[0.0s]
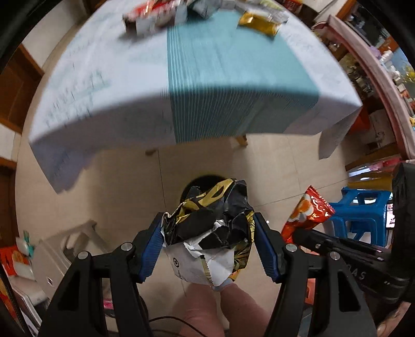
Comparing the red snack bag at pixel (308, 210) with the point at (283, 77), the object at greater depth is the point at (283, 77).
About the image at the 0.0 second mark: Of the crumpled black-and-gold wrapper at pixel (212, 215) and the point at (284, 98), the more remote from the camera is the point at (284, 98).
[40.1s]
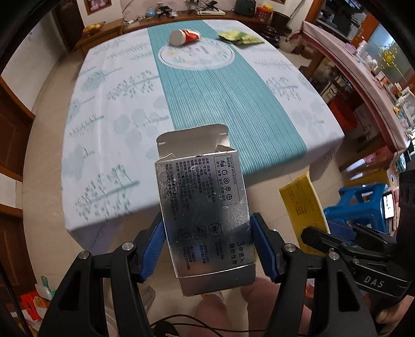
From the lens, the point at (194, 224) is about 0.102 m away.
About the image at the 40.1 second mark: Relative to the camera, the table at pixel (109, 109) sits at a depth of 0.256 m.
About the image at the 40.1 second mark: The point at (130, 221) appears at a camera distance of 0.229 m.
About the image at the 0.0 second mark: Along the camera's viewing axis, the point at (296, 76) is 0.181 m out.
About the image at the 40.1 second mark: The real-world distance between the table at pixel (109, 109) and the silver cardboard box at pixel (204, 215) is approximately 0.294 m.
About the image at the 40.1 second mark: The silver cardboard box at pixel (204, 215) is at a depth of 0.103 m.
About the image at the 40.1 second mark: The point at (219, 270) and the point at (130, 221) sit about 0.185 m from each other.
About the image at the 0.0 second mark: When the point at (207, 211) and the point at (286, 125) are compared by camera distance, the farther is the point at (286, 125).
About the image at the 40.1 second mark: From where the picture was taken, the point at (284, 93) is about 0.305 m away.
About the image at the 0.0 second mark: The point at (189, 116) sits 0.200 m from the camera.
